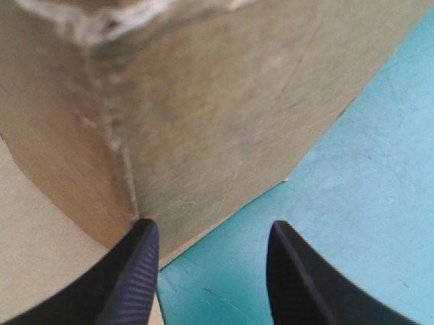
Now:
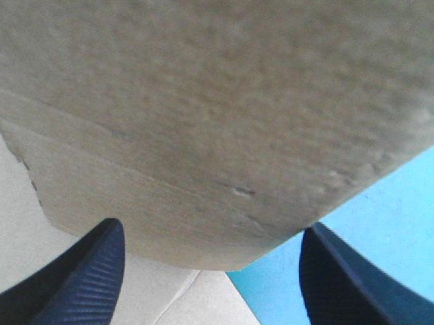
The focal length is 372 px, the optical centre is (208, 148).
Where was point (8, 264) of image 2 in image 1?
[24, 194]
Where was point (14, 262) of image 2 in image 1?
[30, 193]
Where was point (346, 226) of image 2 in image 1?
[351, 184]
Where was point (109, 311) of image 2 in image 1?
on the gripper
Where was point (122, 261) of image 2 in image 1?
on the gripper
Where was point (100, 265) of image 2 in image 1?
on the gripper
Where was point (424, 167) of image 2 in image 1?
out of view
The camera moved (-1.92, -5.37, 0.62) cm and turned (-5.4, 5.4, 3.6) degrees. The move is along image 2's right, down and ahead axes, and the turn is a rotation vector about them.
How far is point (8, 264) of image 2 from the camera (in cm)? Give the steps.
Match in image 1: (24, 194)
Lens distortion: small
With the camera's turn undone = (24, 194) rotated by (5.4, -5.4, -3.6) degrees = (-18, 173)
Disparity in y = 173 - 264 = -91 px
Pixels from centre = 173 - 148 = 25 px
Depth = (focal length × move down - pixels from centre × move ahead) / disparity = (372 × (-5.37) - 25 × 0.62) / (-91) = (-1997.64 - 15.5) / (-91) = -2013.14 / (-91) = 22.1 cm
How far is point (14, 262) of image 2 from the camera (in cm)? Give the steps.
Match in image 1: (30, 193)
Lens distortion: small
With the camera's turn undone = (30, 193) rotated by (5.4, -5.4, -3.6) degrees = (-11, 172)
Disparity in y = 172 - 262 = -90 px
Pixels from centre = 172 - 148 = 24 px
Depth = (focal length × move down - pixels from centre × move ahead) / disparity = (372 × (-5.37) - 24 × 0.62) / (-90) = (-1997.64 - 14.88) / (-90) = -2012.52 / (-90) = 22.4 cm
